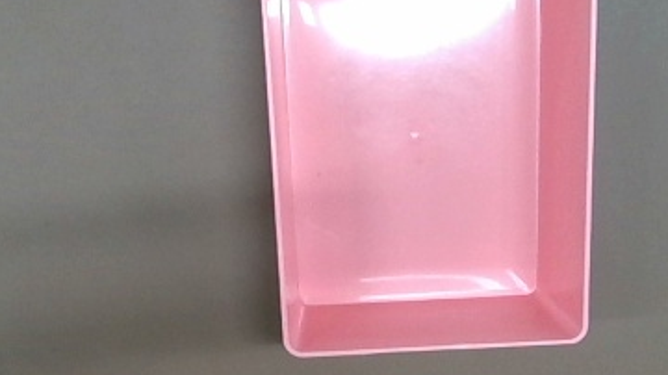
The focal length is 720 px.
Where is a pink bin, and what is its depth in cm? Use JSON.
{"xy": [431, 47], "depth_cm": 61.6}
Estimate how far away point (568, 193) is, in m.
0.576
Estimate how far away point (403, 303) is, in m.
0.658
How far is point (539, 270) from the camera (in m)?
0.650
